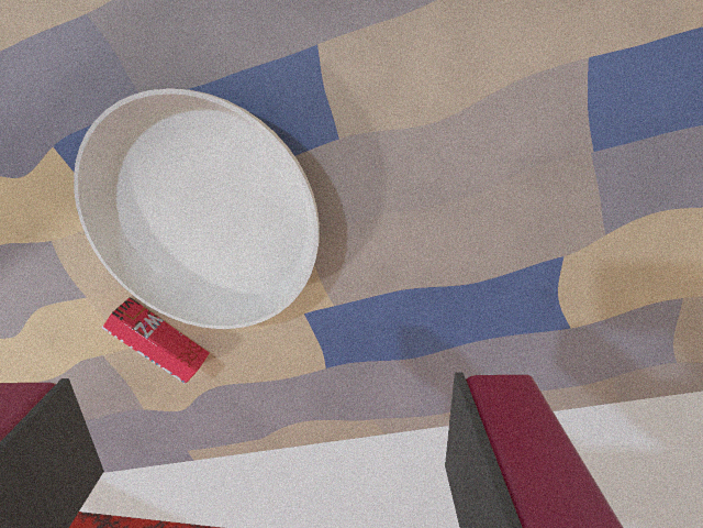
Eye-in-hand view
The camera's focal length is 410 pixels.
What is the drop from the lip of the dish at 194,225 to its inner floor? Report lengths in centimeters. around 1.4 cm
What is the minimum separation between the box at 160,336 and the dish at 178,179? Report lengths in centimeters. around 2.1 cm
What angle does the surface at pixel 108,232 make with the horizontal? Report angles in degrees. around 62°
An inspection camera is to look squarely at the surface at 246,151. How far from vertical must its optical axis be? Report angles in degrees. around 0°
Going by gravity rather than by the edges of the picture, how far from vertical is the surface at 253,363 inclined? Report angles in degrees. around 90°
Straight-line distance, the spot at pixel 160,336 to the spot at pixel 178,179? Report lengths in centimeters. around 9.0 cm
